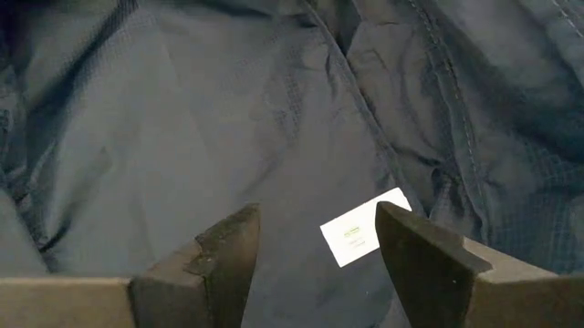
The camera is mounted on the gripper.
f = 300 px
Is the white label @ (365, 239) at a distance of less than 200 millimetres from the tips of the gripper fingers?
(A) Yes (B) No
(A) Yes
